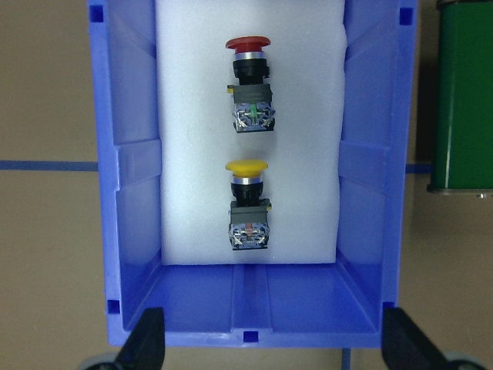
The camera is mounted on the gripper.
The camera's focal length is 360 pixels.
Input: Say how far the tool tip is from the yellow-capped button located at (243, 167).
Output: roughly 14.8 cm
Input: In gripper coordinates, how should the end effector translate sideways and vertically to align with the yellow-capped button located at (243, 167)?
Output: 1.7 cm to the left; 5.8 cm up
